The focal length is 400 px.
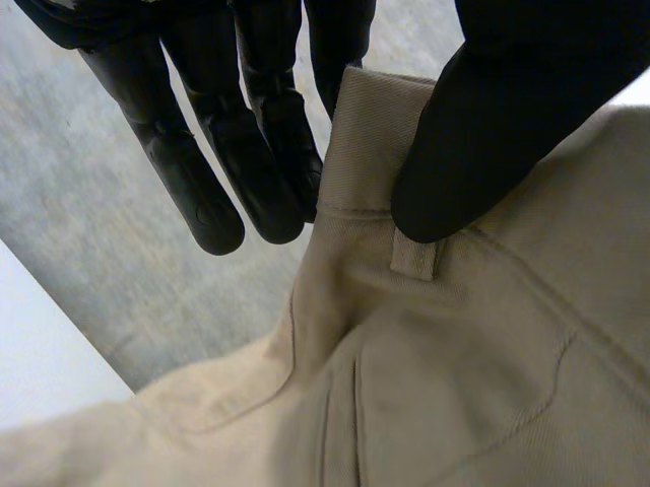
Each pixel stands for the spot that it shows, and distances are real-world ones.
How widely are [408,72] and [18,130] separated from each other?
16.44 inches

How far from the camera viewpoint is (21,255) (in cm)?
39.8

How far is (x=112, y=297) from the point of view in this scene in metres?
0.410

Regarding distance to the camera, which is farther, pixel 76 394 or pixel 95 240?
pixel 95 240

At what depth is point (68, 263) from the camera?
1.325 ft

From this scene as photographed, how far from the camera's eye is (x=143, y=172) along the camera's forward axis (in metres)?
0.415

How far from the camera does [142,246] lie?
0.414 metres

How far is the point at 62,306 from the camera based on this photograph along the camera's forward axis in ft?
1.322

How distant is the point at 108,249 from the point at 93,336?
0.091 metres

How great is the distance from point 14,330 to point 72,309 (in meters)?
0.061

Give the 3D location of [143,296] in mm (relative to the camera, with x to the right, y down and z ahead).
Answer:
(-190, 52, 414)

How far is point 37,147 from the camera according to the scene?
40.0 centimetres

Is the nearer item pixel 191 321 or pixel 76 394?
pixel 76 394

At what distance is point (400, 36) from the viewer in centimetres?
45.5

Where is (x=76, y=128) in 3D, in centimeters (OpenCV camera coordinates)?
(-25.6, -12.2, 40.6)

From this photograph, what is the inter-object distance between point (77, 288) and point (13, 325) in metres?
0.067

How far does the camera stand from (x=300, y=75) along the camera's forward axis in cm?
43.7

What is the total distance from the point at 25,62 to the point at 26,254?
19.4 cm

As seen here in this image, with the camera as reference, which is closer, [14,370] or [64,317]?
[14,370]

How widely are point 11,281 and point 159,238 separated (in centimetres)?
13.5

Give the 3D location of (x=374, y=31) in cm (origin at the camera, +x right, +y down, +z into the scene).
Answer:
(5.5, -24.5, 45.0)
